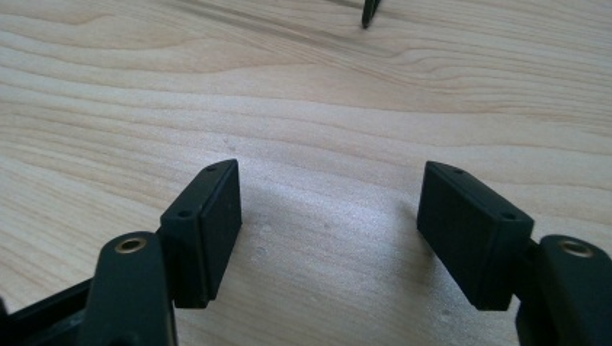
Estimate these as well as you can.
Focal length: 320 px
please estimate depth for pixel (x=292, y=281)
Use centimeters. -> Close to 9.8 cm.
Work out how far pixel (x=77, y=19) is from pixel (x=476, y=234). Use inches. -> I'd say 7.8 in.
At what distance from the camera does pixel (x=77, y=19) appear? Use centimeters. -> About 15.8 cm from the camera.
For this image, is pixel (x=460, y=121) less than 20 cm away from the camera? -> Yep.
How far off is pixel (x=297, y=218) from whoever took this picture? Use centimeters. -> Pixel (x=297, y=218) sits about 10.8 cm away.
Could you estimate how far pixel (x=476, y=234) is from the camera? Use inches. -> Approximately 2.8 in.
